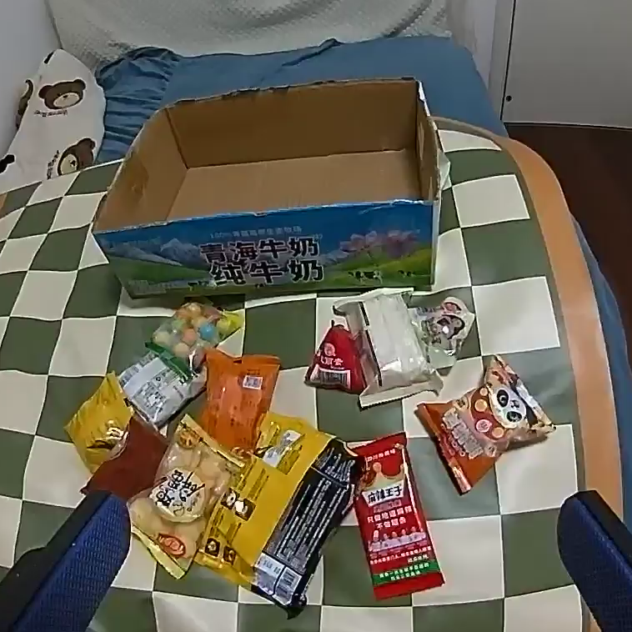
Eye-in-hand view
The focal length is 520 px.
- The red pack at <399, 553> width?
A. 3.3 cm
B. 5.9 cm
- B.
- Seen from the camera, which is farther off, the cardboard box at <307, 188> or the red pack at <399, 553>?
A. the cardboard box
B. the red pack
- A.
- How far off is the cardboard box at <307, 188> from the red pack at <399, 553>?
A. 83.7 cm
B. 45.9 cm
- B.
